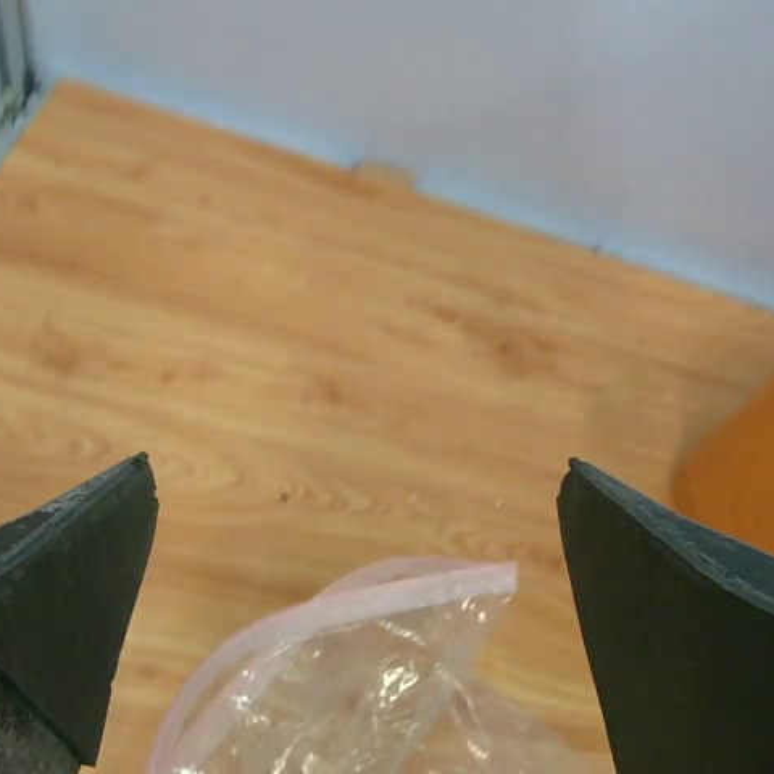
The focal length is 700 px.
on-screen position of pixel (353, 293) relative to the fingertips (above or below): above
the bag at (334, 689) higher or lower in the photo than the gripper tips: lower
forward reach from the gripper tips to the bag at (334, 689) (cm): 2.7
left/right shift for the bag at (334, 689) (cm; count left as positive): 1.4
